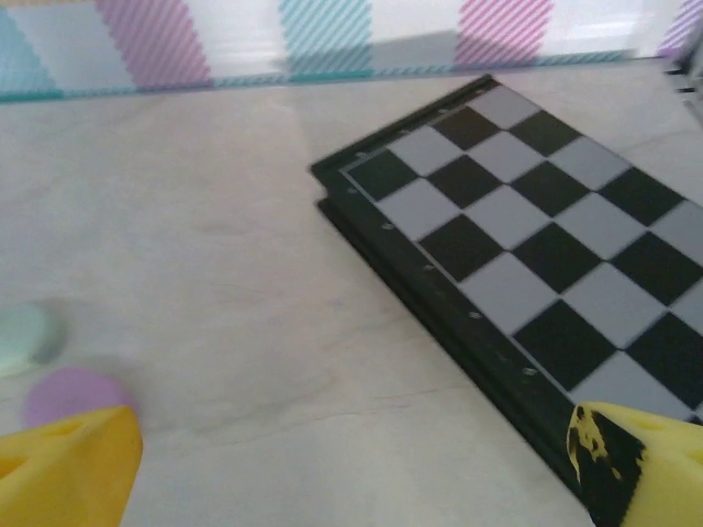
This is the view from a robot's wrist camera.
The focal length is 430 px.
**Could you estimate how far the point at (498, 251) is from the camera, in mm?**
262 mm

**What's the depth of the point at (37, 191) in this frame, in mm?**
378 mm

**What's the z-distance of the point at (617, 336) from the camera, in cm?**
22.7 cm

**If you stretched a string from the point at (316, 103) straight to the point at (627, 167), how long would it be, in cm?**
27.2 cm

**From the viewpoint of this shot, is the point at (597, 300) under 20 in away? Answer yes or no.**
Yes

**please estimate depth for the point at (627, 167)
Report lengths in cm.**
29.4 cm

